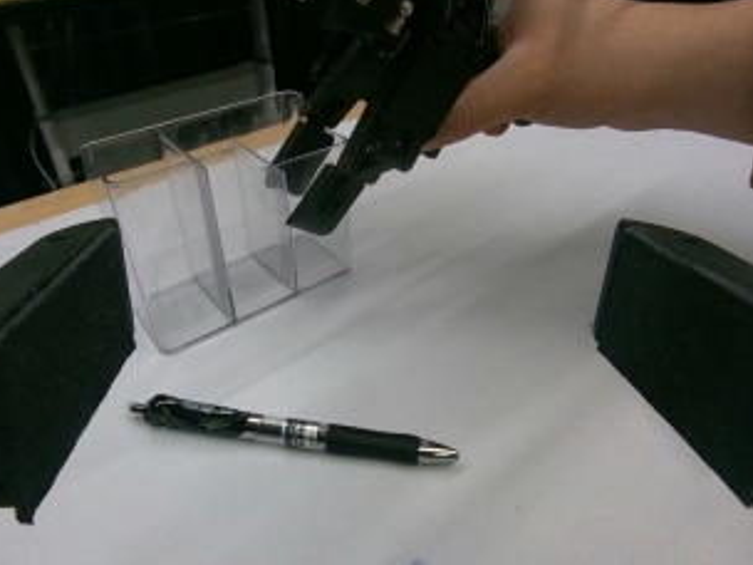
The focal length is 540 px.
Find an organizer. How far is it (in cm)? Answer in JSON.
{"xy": [219, 258], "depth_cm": 28.1}
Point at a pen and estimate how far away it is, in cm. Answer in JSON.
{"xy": [172, 412], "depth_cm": 24.4}
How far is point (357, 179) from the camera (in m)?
0.258
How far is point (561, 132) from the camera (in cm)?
50.8
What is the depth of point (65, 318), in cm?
7.3
